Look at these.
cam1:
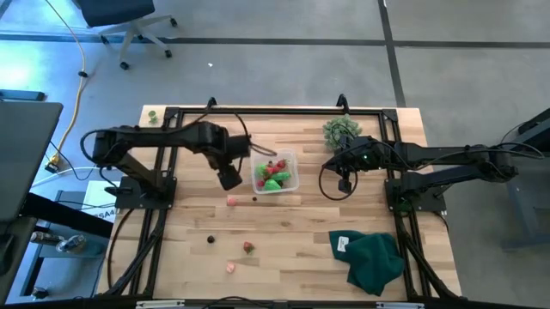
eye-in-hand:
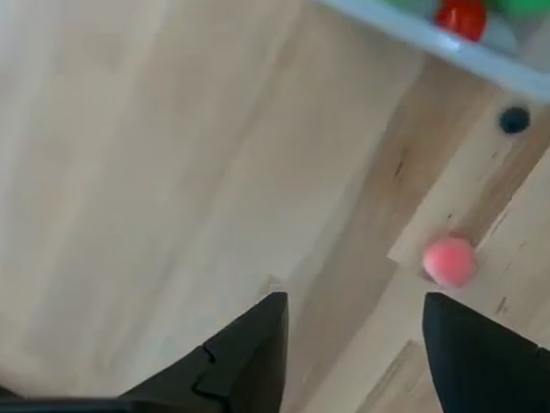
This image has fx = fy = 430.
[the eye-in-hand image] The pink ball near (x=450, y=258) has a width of 1.3 inches.
